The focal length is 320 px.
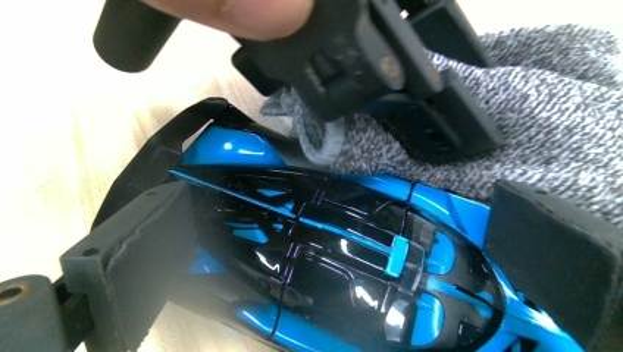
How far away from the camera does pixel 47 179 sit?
0.144 m

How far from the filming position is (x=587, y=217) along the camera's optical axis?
6.3cm

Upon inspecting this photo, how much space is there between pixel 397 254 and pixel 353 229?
0.013m

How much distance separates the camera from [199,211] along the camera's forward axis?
101mm

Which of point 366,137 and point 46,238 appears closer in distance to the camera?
point 366,137

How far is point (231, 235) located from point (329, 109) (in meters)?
0.051

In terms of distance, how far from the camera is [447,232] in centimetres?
9.9

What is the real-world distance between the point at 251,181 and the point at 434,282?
63 mm

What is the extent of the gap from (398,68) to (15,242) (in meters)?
0.161

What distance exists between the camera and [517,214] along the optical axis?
2.97 inches

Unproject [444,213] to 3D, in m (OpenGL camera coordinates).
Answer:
(0.043, -0.012, -0.103)

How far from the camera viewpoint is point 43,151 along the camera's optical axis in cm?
15.3

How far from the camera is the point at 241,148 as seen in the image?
113mm

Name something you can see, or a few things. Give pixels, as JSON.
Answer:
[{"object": "cloth", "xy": [545, 96]}]

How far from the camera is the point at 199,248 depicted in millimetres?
97

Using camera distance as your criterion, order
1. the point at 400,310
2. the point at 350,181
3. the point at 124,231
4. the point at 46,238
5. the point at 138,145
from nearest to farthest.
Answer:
the point at 124,231 → the point at 400,310 → the point at 350,181 → the point at 46,238 → the point at 138,145

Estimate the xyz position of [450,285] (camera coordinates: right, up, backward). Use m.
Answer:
(0.040, -0.031, -0.091)

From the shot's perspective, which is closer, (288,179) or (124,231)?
(124,231)
